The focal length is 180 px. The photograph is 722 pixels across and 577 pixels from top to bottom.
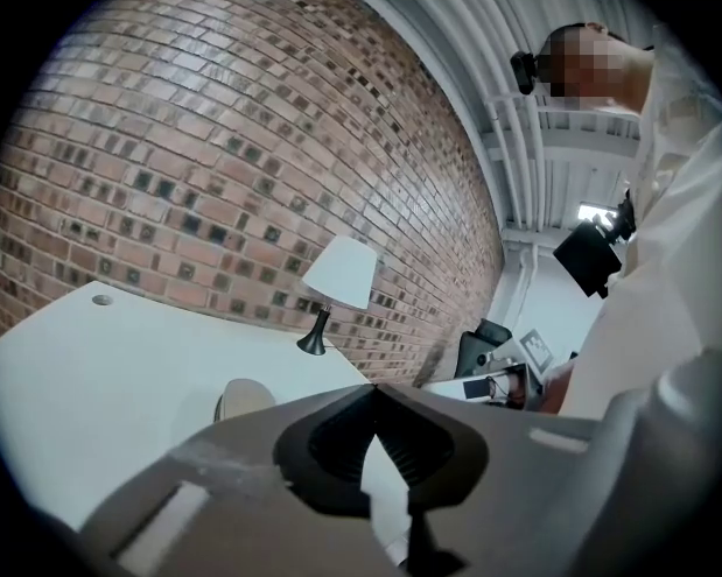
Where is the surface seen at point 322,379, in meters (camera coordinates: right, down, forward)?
(-0.099, 0.232, 0.413)

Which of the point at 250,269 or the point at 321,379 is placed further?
the point at 250,269

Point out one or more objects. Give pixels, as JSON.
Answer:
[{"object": "case", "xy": [246, 400]}]

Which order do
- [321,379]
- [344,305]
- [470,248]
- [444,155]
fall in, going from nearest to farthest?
[321,379], [344,305], [444,155], [470,248]

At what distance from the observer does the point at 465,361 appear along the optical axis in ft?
3.56

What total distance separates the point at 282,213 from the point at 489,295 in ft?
7.95

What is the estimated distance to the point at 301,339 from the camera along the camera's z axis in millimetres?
532

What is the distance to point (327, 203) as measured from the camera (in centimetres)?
55.0

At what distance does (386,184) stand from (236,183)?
54.3cm

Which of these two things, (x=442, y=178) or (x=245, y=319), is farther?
(x=442, y=178)

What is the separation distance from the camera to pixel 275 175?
1.428ft

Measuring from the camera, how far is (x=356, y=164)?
0.57m

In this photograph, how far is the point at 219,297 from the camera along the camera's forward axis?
43.2cm

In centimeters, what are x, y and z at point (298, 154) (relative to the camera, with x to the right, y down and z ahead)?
(-19.3, -40.9, 44.9)

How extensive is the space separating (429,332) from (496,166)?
182.1 centimetres

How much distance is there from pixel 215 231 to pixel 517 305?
279.6cm

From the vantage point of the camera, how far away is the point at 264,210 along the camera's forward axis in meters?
0.45

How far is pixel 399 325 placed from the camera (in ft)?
3.12
